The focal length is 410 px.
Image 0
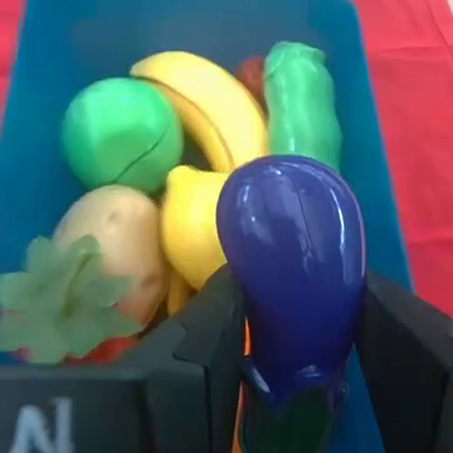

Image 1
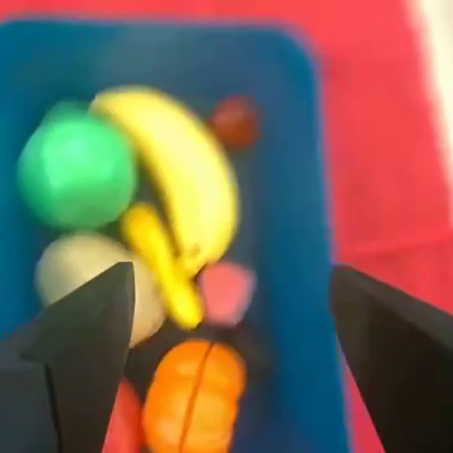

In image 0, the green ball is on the left.
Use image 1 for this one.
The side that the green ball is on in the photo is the left.
